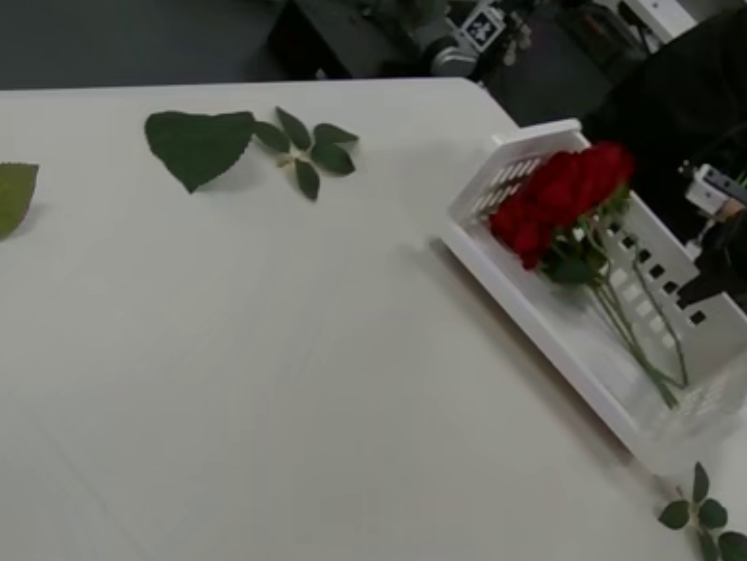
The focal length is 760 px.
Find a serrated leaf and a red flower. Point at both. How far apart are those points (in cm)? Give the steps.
Serrated leaf: at (193, 149), depth ≈ 60.6 cm
Red flower: at (561, 187), depth ≈ 78.2 cm
Gap across the image ≈ 32.4 cm
Depth gap = 78.2 - 60.6 = 17.6 cm
Straight-line distance = √(gap across the image² + depth gap²) = √(32.4² + 17.6²) = 36.9 cm
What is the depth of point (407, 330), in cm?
66.4
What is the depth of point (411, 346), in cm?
65.5
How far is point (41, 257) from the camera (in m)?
0.475
